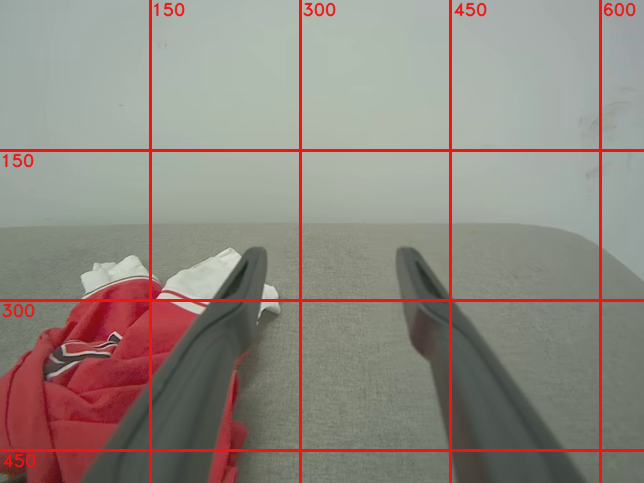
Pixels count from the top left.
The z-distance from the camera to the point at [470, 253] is 15.8 inches.
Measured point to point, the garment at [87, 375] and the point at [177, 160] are 19.9 inches apart.
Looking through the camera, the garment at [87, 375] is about 7.5 inches away.
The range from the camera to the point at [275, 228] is 18.9 inches.
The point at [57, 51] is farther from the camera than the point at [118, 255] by 4.4 inches.
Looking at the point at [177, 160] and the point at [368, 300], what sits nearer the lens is the point at [368, 300].
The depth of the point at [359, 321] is 12.0 inches.
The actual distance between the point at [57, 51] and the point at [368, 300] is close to 25.9 inches.
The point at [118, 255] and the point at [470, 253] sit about 17.6 inches from each other.
